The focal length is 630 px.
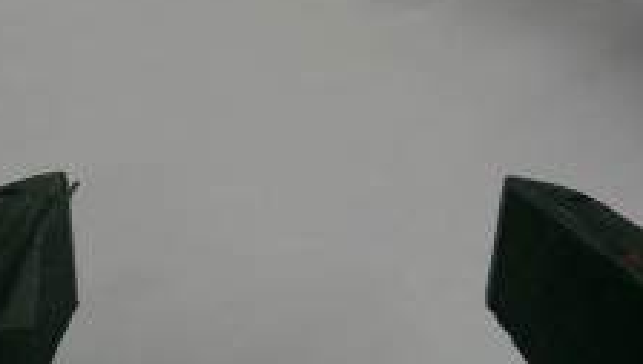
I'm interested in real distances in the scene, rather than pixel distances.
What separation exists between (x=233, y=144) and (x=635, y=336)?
18.5 centimetres

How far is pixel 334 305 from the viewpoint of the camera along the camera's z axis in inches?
8.02

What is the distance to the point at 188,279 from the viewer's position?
195mm

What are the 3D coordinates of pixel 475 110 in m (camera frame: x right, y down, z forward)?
(0.069, -0.033, 0.302)

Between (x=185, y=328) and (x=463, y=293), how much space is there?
9.6cm

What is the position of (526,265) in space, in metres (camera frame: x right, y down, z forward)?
(0.029, 0.012, 0.097)

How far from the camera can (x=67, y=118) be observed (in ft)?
0.76

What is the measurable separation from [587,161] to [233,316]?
0.599ft

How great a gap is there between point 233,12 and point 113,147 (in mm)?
116

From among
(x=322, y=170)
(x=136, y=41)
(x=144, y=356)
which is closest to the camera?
(x=144, y=356)

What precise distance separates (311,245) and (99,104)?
103 millimetres

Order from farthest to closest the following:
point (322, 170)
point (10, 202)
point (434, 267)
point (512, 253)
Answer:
point (322, 170) > point (434, 267) > point (512, 253) > point (10, 202)

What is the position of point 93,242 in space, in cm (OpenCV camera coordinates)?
(-7.4, 2.0, 19.5)

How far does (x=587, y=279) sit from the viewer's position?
85mm

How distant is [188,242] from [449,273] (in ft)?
0.30

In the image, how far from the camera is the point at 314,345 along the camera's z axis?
19.1cm

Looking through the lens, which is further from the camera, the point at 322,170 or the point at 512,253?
the point at 322,170

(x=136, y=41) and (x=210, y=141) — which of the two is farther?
(x=136, y=41)

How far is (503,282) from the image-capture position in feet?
0.34

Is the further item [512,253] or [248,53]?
[248,53]

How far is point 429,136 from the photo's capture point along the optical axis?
280mm

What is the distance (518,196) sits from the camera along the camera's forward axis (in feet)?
0.33

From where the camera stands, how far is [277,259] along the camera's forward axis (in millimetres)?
210
